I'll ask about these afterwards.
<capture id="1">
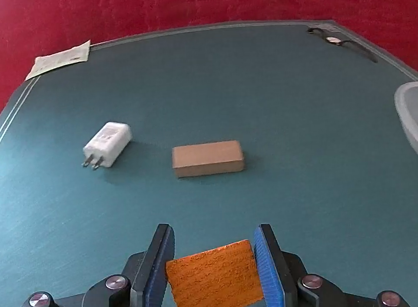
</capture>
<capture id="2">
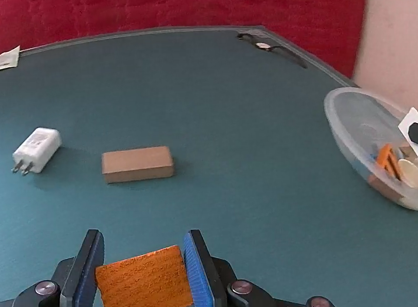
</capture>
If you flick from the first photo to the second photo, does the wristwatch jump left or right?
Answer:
left
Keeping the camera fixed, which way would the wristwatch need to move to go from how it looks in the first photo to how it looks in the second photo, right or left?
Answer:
left
